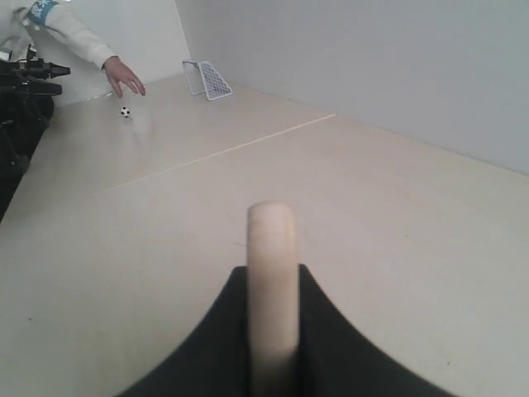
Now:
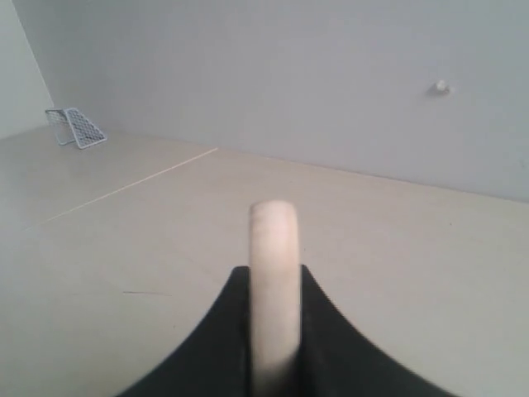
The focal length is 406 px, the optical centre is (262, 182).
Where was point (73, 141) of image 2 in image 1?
[203, 92]
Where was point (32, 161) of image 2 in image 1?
[169, 108]
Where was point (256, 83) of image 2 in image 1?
[383, 53]
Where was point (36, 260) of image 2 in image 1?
[168, 200]
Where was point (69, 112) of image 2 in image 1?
[202, 65]
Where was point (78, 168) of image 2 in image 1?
[205, 119]
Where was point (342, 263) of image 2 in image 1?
[443, 254]
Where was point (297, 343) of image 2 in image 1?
moved
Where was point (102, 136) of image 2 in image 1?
[228, 90]
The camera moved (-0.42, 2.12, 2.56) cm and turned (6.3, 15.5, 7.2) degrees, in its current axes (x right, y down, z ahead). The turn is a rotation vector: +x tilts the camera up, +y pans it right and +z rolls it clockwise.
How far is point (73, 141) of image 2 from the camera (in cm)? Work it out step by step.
In image 1: (203, 92)
Lens distortion: small
Without the rotation = (203, 92) rotated by (-6.3, -15.5, -7.2) degrees = (76, 148)
Parallax in y = 148 - 141 = 7 px, too small to triangulate
Depth ≈ 132.7 cm
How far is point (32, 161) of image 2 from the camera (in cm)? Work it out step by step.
In image 1: (169, 108)
Lens distortion: small
Without the rotation = (169, 108) rotated by (-6.3, -15.5, -7.2) degrees = (38, 169)
Parallax in y = 169 - 161 = 8 px, too small to triangulate
Depth ≈ 122.6 cm
